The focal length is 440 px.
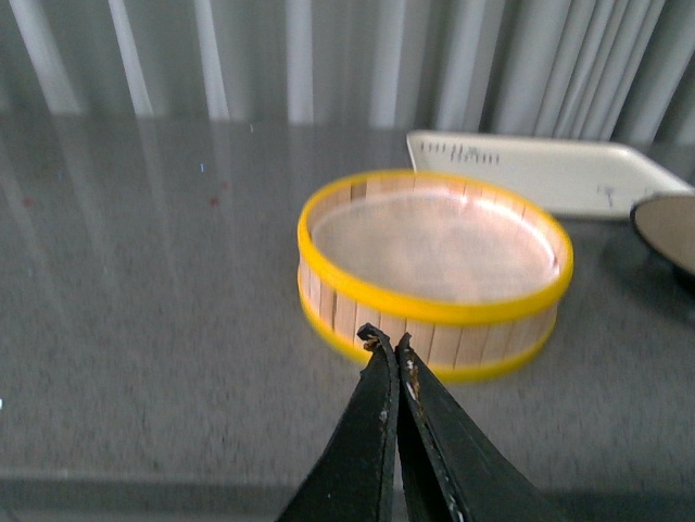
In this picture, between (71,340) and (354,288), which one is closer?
(354,288)

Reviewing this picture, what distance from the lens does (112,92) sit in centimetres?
78.5

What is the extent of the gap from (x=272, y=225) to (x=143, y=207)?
0.508 feet

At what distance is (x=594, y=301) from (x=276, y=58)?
2.088 feet

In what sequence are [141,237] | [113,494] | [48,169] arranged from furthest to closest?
[48,169]
[141,237]
[113,494]

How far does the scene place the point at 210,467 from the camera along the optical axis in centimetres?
23.9

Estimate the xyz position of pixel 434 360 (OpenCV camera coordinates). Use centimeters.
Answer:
(5.8, 6.1, 28.5)

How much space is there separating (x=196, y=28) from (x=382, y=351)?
81.3 centimetres

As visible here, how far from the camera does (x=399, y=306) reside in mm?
267

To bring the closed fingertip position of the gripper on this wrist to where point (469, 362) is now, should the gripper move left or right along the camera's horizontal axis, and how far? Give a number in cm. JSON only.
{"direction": "right", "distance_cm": 7.3}

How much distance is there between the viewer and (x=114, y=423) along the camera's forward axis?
10.21 inches

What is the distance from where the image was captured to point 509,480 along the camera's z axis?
0.200ft

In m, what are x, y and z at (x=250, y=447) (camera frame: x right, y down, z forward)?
(-0.056, 0.104, 0.250)

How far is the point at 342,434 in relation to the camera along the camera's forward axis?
2.72 inches

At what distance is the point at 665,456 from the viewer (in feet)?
0.850

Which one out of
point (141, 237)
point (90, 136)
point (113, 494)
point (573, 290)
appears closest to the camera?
point (113, 494)

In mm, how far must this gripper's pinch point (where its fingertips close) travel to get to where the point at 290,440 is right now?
178

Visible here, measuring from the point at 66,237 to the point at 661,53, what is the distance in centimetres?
90.9

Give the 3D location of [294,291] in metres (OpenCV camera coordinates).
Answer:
(-0.045, 0.021, 0.374)

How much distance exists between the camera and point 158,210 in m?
0.487

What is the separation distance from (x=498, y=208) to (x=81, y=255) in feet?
1.315

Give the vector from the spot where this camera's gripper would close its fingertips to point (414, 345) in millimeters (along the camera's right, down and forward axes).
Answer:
(35, 29, 179)

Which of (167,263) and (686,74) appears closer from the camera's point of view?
(167,263)

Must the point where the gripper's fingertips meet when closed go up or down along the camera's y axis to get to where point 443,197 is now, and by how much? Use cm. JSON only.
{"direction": "up", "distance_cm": 9.3}

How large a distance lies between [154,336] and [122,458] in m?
0.099

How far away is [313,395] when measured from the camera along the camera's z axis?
0.927ft
